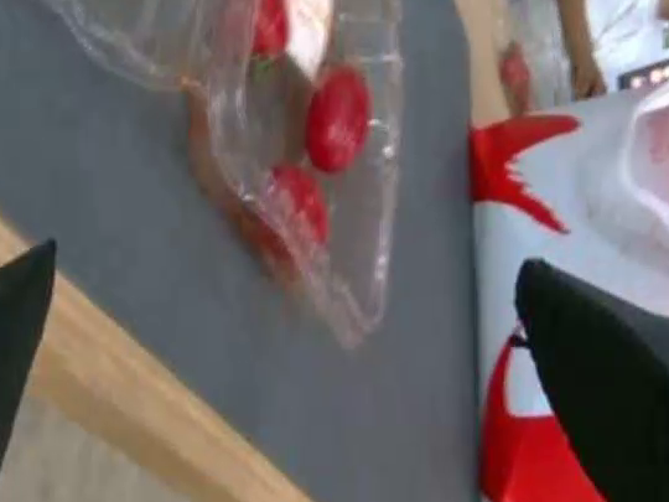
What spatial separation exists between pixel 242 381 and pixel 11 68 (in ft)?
0.330

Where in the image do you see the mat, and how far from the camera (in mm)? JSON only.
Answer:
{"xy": [77, 179], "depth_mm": 145}

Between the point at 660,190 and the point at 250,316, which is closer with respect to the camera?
the point at 250,316

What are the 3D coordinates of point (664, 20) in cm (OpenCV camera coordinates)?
(106.3, -56.3, 218.7)

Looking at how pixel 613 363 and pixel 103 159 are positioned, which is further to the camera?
pixel 103 159

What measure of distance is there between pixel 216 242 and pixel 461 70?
1.330 ft

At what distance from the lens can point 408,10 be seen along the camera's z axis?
0.435 meters

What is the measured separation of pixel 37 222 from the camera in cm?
13.2

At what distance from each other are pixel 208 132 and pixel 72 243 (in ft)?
0.219

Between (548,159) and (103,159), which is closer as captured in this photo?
(103,159)

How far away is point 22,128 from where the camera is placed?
5.23 inches

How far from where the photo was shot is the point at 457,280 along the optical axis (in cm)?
44.1

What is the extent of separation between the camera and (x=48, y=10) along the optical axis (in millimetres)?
145

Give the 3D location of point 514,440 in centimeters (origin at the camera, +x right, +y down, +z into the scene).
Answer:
(11.3, 9.1, 40.6)

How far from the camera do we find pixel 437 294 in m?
0.397

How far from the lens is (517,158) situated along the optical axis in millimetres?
493

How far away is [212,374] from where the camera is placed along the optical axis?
7.15 inches

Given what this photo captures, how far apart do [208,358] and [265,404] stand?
3.3 cm
